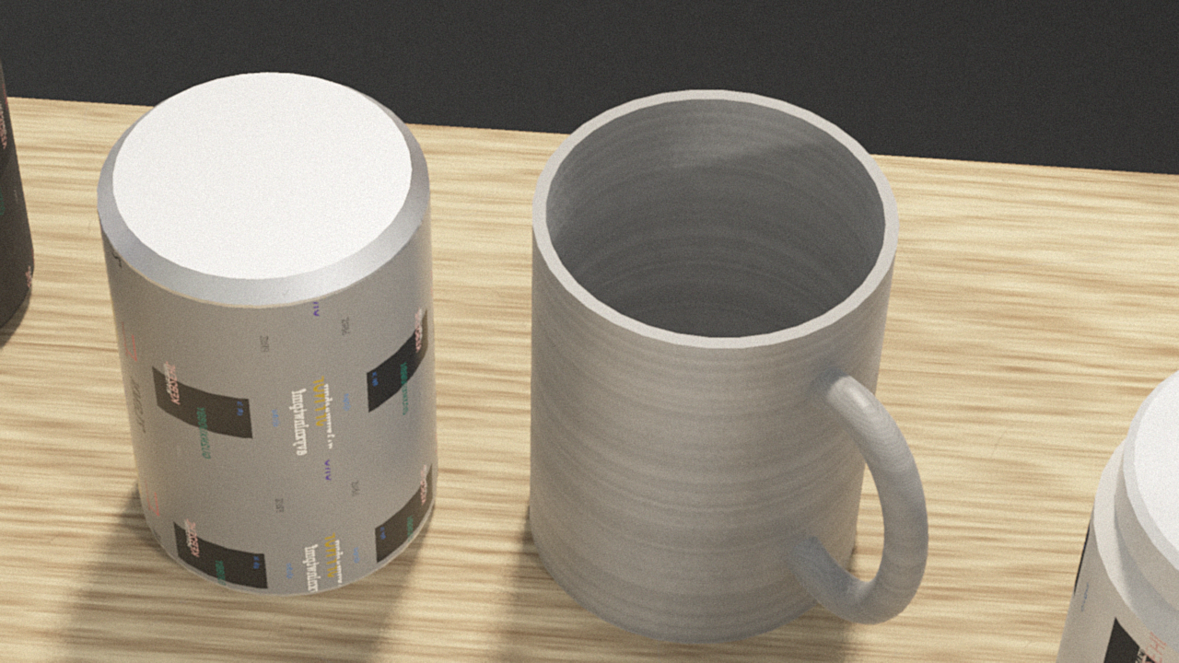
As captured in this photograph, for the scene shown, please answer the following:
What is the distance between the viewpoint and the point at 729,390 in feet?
1.997

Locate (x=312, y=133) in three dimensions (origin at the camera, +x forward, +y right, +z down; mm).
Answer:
(634, -62, -45)

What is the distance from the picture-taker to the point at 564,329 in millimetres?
619

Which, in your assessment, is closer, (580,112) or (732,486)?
(732,486)

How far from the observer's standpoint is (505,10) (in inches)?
70.08

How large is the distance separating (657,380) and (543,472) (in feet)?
0.218

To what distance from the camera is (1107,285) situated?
0.760 meters

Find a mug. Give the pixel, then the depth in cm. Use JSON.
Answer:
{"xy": [715, 431], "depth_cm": 61.8}

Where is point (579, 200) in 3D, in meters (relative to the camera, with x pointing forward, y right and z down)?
(0.656, -0.002, -0.031)

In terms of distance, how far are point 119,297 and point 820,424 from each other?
0.522ft

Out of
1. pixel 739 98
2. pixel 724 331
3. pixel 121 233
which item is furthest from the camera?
pixel 724 331

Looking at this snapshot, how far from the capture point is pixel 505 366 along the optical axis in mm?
735

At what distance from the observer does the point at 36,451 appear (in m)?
0.712

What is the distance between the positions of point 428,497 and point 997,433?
149mm

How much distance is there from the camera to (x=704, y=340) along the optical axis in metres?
0.600

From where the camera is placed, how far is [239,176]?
62.4 cm

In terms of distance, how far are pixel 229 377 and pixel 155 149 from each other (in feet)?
0.179

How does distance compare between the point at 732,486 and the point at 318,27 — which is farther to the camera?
the point at 318,27
